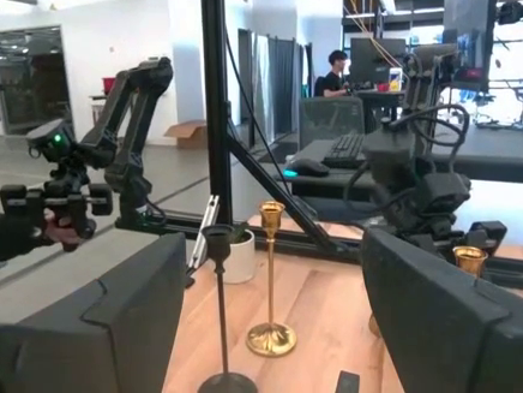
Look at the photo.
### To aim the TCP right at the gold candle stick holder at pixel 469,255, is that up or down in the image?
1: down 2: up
1: down

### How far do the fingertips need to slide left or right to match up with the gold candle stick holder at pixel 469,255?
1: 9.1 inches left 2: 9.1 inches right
2: 9.1 inches right

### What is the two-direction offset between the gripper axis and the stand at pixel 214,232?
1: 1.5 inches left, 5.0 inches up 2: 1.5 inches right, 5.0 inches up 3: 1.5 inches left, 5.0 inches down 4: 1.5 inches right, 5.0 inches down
3: 1.5 inches left, 5.0 inches down

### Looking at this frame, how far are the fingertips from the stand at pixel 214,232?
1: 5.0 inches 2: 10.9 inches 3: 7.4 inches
2: 10.9 inches

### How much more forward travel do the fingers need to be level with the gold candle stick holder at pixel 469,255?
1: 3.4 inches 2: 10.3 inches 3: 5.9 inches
2: 10.3 inches

